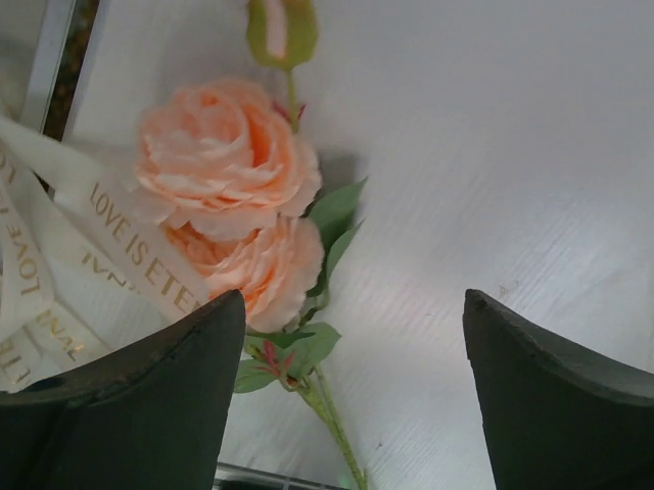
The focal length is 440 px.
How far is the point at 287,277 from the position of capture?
7.13 inches

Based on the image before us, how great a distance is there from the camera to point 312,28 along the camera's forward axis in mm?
162

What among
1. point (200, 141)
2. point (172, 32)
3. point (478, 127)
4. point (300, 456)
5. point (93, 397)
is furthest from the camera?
point (300, 456)

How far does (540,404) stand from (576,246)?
19.4cm

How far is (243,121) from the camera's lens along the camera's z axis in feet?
0.548

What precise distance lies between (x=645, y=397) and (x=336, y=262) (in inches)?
6.97

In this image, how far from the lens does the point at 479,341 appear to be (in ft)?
0.416

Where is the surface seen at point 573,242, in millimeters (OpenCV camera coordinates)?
(144, -1, 245)

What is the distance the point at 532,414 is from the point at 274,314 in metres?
0.110

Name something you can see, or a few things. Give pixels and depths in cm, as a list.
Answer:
- ribbon [14, 235]: 20.5 cm

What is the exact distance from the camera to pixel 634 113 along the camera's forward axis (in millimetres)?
213

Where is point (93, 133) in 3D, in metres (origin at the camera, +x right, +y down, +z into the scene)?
(-0.103, -0.049, 0.200)

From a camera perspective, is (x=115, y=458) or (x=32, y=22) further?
(x=32, y=22)

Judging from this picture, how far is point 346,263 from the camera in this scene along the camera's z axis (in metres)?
0.238

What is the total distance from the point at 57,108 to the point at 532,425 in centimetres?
21.5

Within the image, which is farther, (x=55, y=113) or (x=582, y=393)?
(x=55, y=113)

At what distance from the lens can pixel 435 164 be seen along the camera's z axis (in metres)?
0.217

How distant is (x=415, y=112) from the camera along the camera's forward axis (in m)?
0.205
